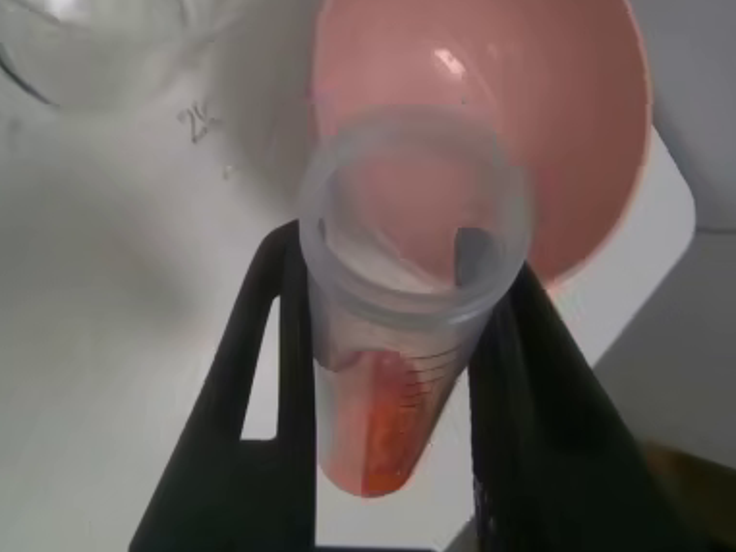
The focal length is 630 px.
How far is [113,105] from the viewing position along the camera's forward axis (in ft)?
0.79

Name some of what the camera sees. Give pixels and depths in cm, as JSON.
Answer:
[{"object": "red tube", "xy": [400, 313], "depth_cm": 9.4}]

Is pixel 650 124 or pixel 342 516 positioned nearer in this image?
pixel 650 124

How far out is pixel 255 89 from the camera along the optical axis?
26.6 centimetres

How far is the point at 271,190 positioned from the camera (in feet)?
0.89

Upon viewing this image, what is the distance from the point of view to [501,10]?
276 mm

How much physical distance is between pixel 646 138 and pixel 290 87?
151mm

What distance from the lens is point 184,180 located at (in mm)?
255

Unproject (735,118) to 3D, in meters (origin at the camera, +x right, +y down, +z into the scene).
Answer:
(0.192, -0.083, 0.337)

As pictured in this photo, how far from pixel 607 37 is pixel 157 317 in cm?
22.1

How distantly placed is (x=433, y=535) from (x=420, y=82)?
8.70 inches

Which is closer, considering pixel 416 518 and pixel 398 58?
pixel 398 58

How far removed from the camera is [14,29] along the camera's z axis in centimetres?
22.3

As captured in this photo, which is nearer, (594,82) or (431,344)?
(431,344)

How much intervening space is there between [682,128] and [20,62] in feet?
1.11

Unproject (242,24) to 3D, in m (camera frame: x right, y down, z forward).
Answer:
(-0.053, -0.107, 0.262)

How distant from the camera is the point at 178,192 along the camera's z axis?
0.25 metres

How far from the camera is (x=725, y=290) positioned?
0.42 meters
